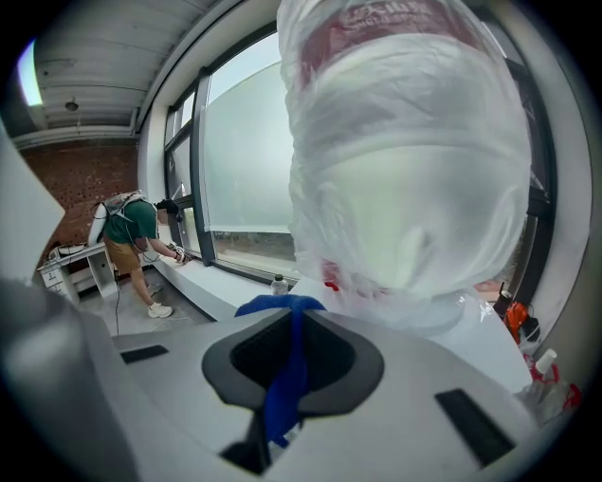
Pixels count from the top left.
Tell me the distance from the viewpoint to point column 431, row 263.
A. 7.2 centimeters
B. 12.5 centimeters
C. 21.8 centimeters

A

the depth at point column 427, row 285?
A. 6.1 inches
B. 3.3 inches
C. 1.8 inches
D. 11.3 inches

B

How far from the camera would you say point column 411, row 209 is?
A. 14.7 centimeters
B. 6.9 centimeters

B

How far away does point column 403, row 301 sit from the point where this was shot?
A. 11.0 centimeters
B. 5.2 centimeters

A

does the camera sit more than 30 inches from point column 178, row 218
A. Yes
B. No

A

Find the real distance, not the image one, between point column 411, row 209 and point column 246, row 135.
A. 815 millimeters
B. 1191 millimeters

B

